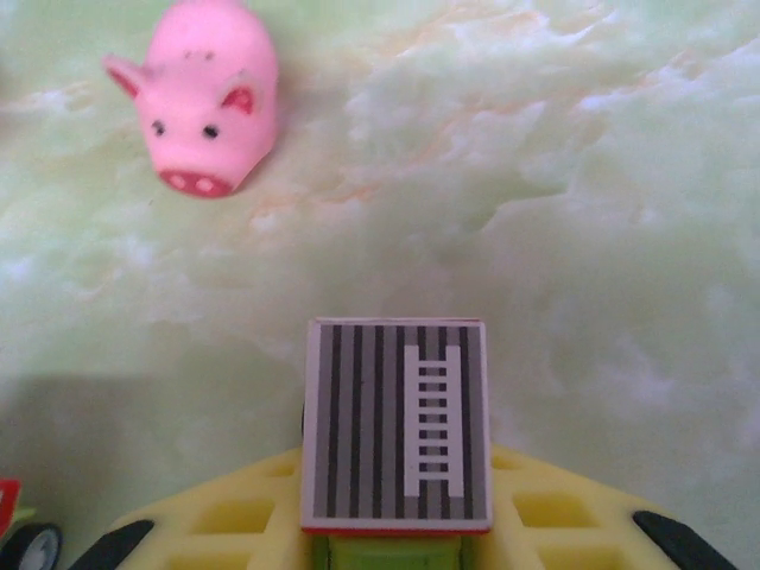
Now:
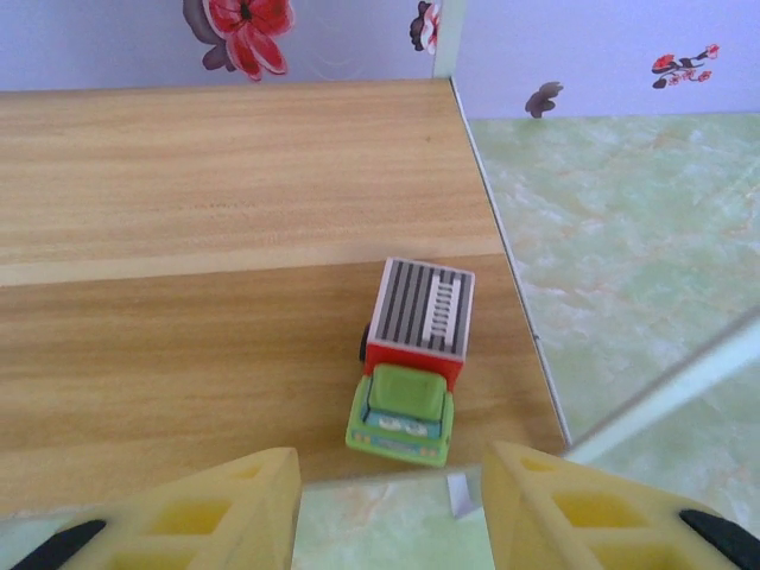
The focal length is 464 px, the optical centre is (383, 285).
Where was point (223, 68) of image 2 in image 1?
out of view
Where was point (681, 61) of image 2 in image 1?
out of view
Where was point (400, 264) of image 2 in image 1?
moved
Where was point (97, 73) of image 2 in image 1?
out of view
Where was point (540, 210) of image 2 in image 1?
out of view
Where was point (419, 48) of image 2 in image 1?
out of view
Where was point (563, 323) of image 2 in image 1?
out of view
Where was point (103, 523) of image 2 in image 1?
on the gripper
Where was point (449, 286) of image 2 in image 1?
moved
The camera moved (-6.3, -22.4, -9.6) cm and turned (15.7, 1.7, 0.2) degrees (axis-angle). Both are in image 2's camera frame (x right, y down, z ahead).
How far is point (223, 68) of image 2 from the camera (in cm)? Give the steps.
Same point in image 1: out of view, so can't triangulate
Estimated depth ≈ 40.9 cm
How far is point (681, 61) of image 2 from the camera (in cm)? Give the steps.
Same point in image 1: out of view, so can't triangulate
Estimated depth ≈ 45.3 cm
